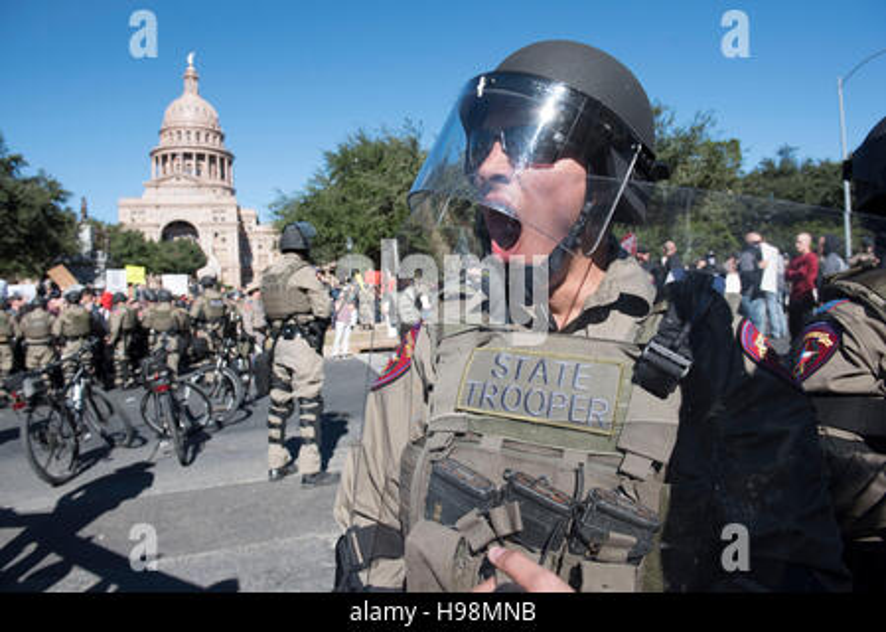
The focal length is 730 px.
Would you say the tan uniform shirt at pixel <638, 445> or the riot helmet at pixel <541, 155> is farther from the camera? -> The riot helmet
0.33 m wide hole, the state trooper in riot helmet at pixel <567, 370> pass or not -> No
width check, the riot helmet at pixel <541, 155> vs 0.2 m: is it wider -> Yes
